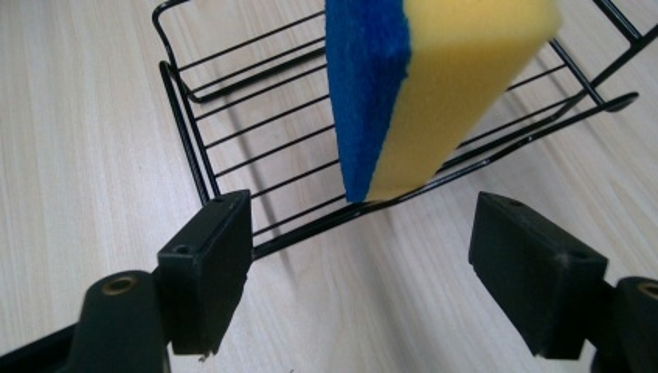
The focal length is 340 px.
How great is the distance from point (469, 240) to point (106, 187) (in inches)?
8.66

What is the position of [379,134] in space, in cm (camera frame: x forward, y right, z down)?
(8.5, 1.3, -1.3)

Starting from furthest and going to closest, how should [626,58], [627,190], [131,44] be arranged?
[131,44] > [627,190] > [626,58]

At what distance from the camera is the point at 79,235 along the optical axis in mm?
202

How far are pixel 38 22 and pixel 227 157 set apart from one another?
19.8cm

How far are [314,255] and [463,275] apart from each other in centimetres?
8.1

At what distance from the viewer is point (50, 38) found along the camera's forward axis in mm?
251

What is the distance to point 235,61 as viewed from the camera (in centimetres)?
23.0

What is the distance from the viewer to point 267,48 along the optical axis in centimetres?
23.1

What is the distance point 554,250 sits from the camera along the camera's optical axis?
0.220 feet

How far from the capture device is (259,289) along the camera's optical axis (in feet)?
0.606

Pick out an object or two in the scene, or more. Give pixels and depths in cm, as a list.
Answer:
- rack [233, 132]: 21.4 cm
- sponge [422, 86]: 6.7 cm

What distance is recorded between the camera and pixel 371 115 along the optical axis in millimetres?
77

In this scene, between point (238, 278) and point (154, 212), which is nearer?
point (238, 278)

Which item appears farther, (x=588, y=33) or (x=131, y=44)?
(x=131, y=44)

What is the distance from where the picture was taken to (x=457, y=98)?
0.073m

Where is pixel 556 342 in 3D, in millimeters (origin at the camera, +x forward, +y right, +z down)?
(69, 47, 32)

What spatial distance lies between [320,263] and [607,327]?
0.449 feet
